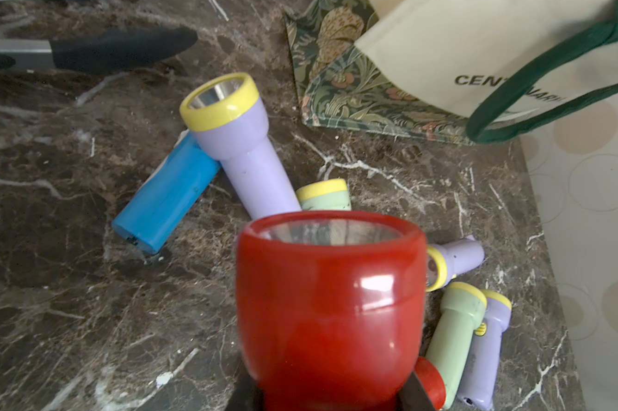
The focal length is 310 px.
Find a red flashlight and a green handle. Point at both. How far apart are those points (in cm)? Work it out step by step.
Red flashlight: pixel (330, 270), depth: about 5.7 cm
Green handle: pixel (611, 32), depth: about 17.8 cm
Offset in the image plane: about 19.4 cm
Depth offset = 17.8 - 5.7 = 12.1 cm
Distance = sqrt(offset in the image plane^2 + depth offset^2) = sqrt(19.4^2 + 12.1^2) = 22.9 cm
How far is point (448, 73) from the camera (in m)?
0.246
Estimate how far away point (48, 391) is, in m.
0.163
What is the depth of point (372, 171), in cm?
35.4
